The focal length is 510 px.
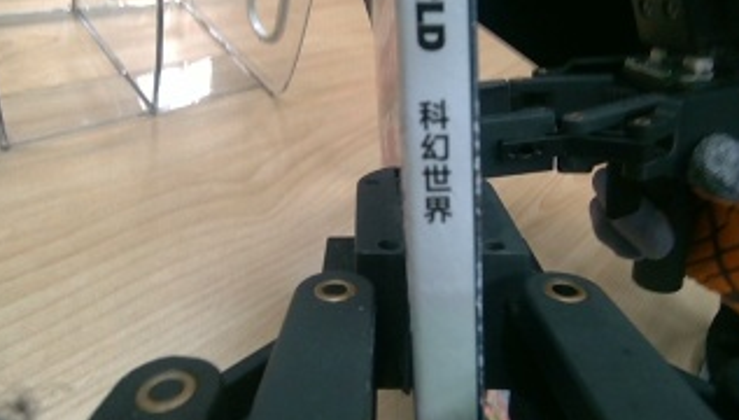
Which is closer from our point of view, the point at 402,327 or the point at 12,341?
the point at 402,327

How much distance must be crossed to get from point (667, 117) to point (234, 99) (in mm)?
256

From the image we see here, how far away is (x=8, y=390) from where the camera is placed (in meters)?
0.19

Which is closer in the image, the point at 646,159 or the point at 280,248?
the point at 646,159

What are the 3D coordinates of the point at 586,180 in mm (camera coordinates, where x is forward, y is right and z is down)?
(407, 175, -24)

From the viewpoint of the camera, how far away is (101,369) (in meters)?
0.20

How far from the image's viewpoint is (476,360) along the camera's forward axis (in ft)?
0.22

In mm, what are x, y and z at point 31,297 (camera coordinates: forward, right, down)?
(213, -143, 37)

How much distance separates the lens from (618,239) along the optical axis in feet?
0.80

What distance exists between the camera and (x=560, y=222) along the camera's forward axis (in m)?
0.36

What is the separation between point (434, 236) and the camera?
6.3 centimetres

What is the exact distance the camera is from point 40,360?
19.9cm

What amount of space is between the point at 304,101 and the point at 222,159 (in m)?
0.09

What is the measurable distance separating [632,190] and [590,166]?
0.136ft

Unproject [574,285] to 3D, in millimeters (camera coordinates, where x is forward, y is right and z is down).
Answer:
(75, 30, 11)

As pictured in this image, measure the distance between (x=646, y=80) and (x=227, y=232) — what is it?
214 mm

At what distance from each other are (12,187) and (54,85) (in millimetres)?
82

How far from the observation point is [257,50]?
0.38 m

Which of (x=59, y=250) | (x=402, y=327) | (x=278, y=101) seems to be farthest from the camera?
(x=278, y=101)

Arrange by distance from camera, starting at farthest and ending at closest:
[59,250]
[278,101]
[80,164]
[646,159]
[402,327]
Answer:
[278,101]
[80,164]
[59,250]
[646,159]
[402,327]

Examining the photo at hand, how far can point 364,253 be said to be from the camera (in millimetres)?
81

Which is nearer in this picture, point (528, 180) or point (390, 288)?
point (390, 288)

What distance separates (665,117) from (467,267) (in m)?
0.16
